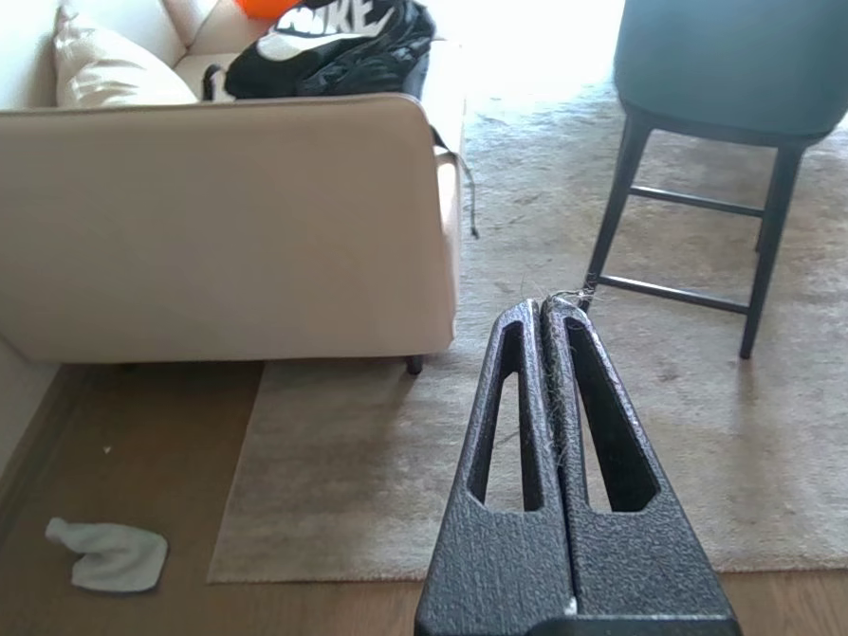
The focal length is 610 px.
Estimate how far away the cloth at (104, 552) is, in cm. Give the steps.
Real size: about 12.1 cm
Edge pixels: (100, 592), (108, 523)
Apparent size = sqrt((108 - 100)^2 + (592 - 523)^2) = 69 px
Distance = focal length * real size / apparent size = 610 * 12.1 / 69 = 107.0 cm
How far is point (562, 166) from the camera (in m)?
1.804
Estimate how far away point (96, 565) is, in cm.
107.4
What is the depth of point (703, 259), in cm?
154.7
